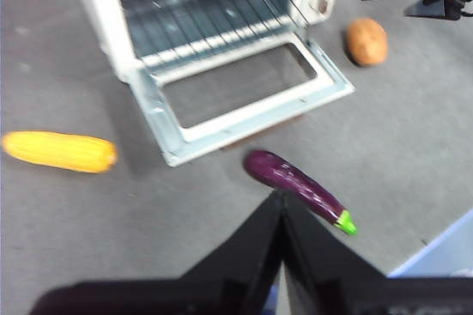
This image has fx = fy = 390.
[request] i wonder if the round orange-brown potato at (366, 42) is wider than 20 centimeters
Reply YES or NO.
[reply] NO
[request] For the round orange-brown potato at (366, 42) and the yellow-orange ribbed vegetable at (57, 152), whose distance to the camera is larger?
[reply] The round orange-brown potato is the farther one.
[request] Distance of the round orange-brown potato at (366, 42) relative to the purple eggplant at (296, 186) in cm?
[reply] I get 27.9 centimeters.
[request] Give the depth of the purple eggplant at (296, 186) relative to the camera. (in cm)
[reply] 49.8 centimeters from the camera.
